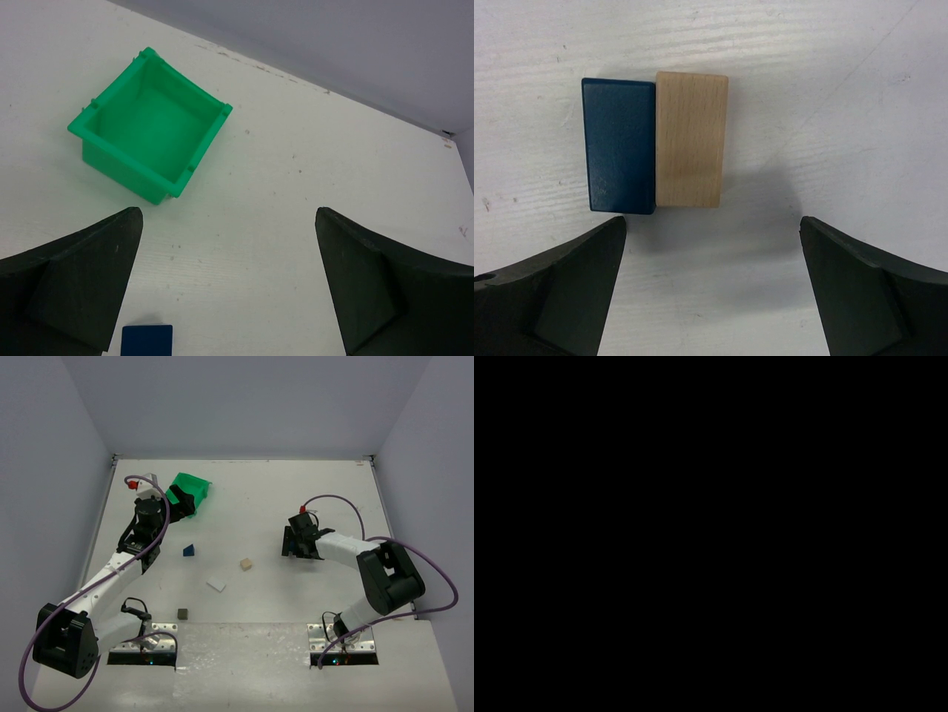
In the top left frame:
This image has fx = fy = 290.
In gripper-forward terms, how far away is the green plastic bin at (152, 126) from the tips? Answer in cm.
That'd be 23.5 cm.

Find the depth of the blue wedge at (146, 339). Answer in cm.
That's 27.8 cm.

how much do we shift the wrist sideways to center the fingers on the blue wedge at (146, 339)
Answer in cm.
About 8.4 cm left, I think.

